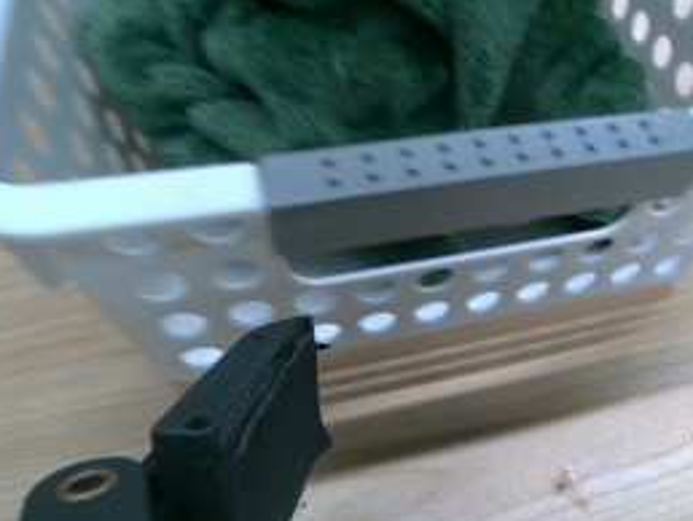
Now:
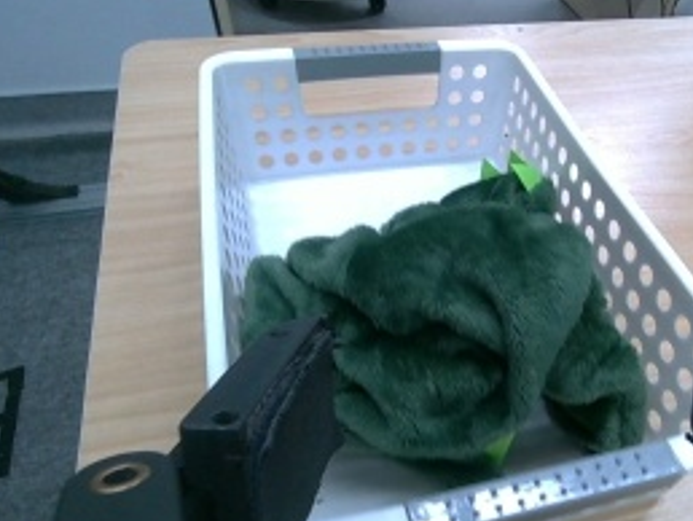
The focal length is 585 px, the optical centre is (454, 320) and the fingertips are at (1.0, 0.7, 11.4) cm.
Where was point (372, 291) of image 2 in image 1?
out of view
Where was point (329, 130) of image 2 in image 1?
out of view
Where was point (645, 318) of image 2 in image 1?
[660, 44]
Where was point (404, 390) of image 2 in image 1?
[296, 68]
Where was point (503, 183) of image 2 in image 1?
out of view
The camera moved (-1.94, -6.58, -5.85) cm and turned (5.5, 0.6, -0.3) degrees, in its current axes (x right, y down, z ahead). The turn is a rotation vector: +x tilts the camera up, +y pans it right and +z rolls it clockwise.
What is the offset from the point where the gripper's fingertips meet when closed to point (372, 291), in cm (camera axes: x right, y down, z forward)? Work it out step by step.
Match in image 1: out of view, so can't triangulate
Depth ≈ 19.3 cm
Right of the camera = (x - centre x) * depth / focal length = (372 - 454) * 19.3 / 585 = -2.7 cm
Down from the camera = (y - centre y) * depth / focal length = (291 - 320) * 19.3 / 585 = -1.0 cm
From the fingertips = (right, down, depth) - fingertips = (-2.7, -1.0, 19.3) - (1.0, 0.7, 11.4) = (-3.7, -1.7, 7.9) cm
Would the fingertips close on that exact spot? no
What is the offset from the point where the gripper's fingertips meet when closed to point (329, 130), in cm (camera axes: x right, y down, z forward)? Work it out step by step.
Match in image 1: out of view, so can't triangulate
Depth ≈ 33.4 cm
Right of the camera = (x - centre x) * depth / focal length = (329 - 454) * 33.4 / 585 = -7.1 cm
Down from the camera = (y - centre y) * depth / focal length = (130 - 320) * 33.4 / 585 = -10.8 cm
From the fingertips = (right, down, depth) - fingertips = (-7.1, -10.8, 33.4) - (1.0, 0.7, 11.4) = (-8.1, -11.5, 22.0) cm
Would the fingertips close on that exact spot? no
